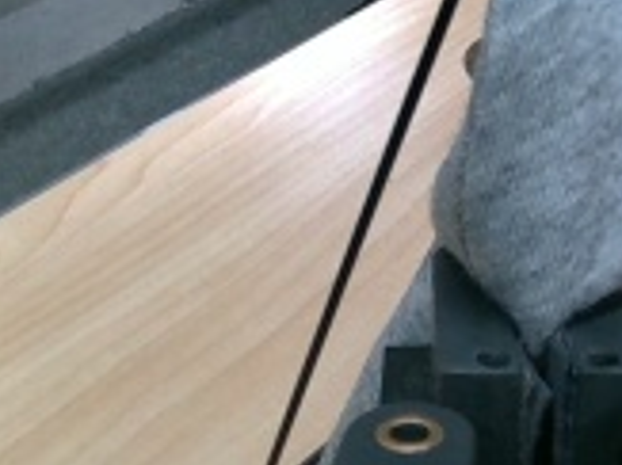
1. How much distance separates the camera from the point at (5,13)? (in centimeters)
147.5
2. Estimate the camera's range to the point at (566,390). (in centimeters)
8.0
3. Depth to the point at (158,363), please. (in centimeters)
30.9
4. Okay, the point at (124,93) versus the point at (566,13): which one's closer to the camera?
point at (566,13)
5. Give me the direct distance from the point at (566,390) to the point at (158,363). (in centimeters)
24.4
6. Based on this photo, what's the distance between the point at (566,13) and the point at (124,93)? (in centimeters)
128.2
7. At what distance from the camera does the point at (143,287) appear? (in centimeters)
33.3
